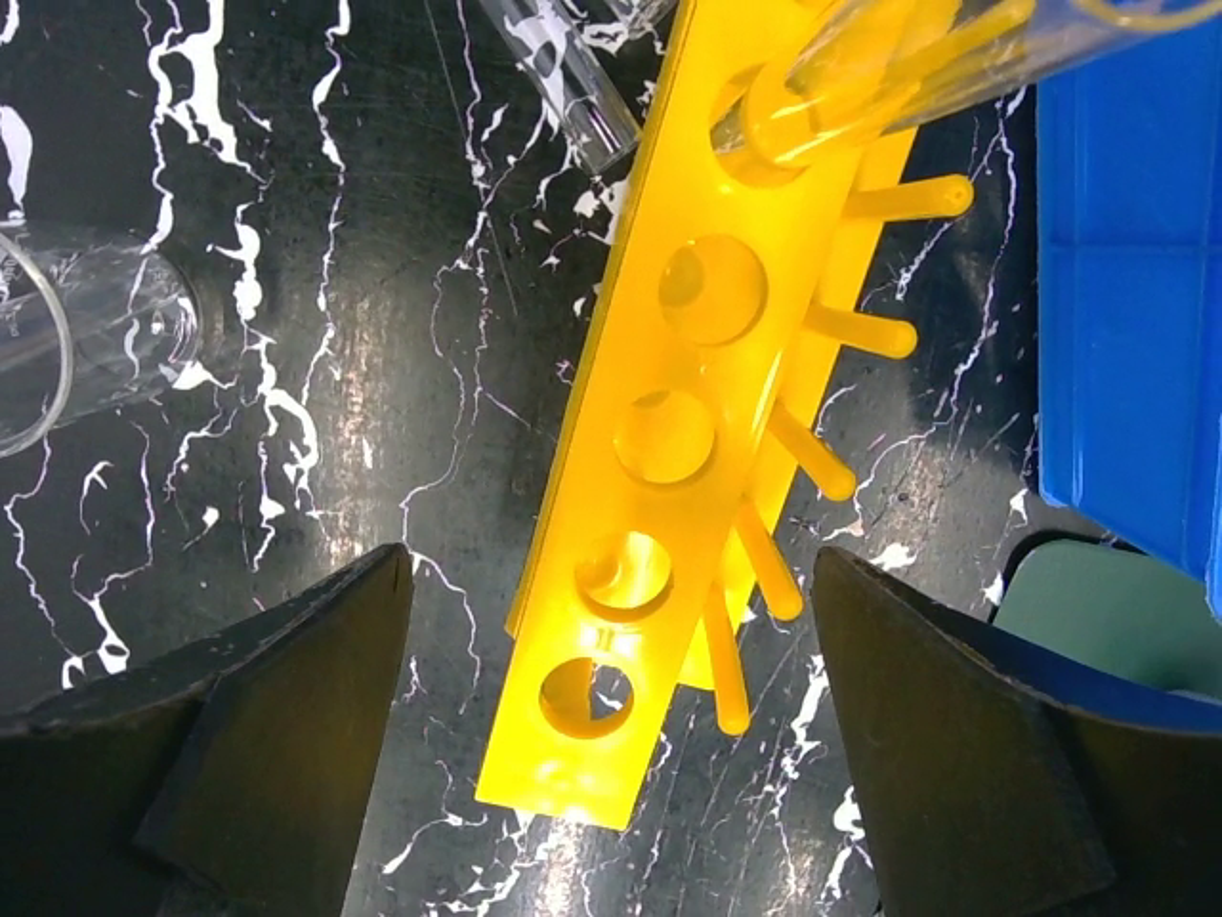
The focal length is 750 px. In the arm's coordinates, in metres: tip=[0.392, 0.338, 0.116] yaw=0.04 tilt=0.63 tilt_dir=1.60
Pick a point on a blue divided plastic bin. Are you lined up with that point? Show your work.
Blue divided plastic bin: at (1131, 163)
Spot straight below the gripper: (610, 542)
Error right in the picture: about 0.133 m
Error up in the picture: about 0.084 m
Picture right, in the arm's axes = (cos(yaw), sin(yaw)) = (cos(0.04), sin(0.04)) = (0.999, 0.040)
Picture up, in the arm's axes = (-sin(yaw), cos(yaw)) = (-0.040, 0.999)
Move = error right * picture right + error up * picture up = 0.133 * (0.999, 0.040) + 0.084 * (-0.040, 0.999) = (0.130, 0.089) m
New position = tip + move = (0.392, 0.338) + (0.130, 0.089) = (0.522, 0.427) m
Length of the move = sqrt(0.130^2 + 0.089^2) = 0.158 m
Lined up (within 0.02 m)? 0.158 >= 0.02, so no
